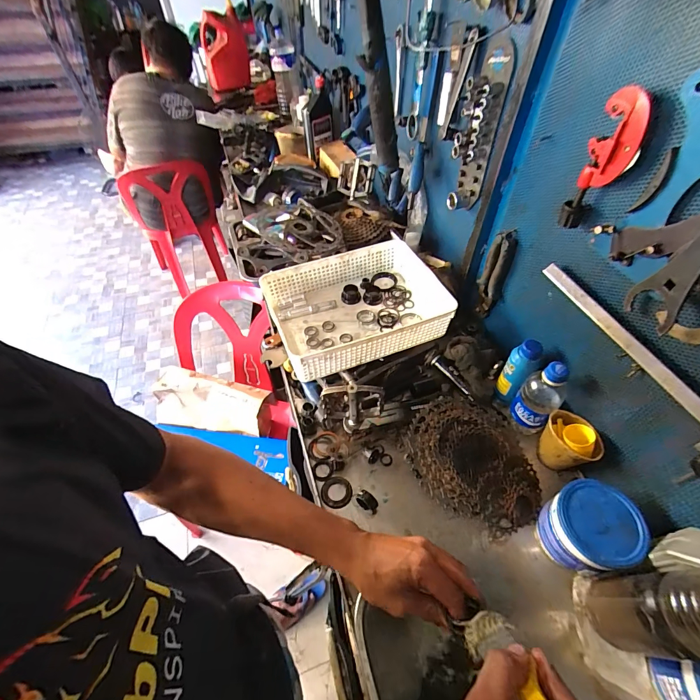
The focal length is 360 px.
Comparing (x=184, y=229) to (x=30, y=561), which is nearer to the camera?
(x=30, y=561)

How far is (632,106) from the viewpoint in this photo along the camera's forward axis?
356 millimetres

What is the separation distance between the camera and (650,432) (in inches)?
17.84

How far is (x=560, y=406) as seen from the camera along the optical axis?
0.550 meters

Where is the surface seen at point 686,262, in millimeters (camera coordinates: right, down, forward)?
(333, -87, 344)

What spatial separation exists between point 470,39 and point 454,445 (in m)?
0.643

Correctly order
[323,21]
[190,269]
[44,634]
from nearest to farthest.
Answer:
[44,634], [323,21], [190,269]

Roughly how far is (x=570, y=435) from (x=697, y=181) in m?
0.348

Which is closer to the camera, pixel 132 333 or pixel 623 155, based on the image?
pixel 623 155

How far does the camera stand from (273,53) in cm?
143.8

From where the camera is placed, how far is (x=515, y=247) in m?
0.600

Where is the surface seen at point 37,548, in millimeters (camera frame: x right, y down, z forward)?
(-161, 103, 190)

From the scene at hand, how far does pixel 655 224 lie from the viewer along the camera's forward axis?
1.223 feet

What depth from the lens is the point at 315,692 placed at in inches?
40.39

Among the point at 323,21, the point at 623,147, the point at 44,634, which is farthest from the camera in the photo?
the point at 323,21

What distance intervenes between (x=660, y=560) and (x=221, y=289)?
3.410 feet

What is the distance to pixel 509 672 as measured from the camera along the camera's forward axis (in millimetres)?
270

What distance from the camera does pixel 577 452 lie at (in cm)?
51.2

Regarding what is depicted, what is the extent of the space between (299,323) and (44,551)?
58.9cm

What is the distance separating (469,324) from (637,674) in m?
0.556

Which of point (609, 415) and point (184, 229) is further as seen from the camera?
point (184, 229)

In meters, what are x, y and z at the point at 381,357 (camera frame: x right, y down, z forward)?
(0.061, 0.014, 0.680)

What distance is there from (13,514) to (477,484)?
1.737 feet
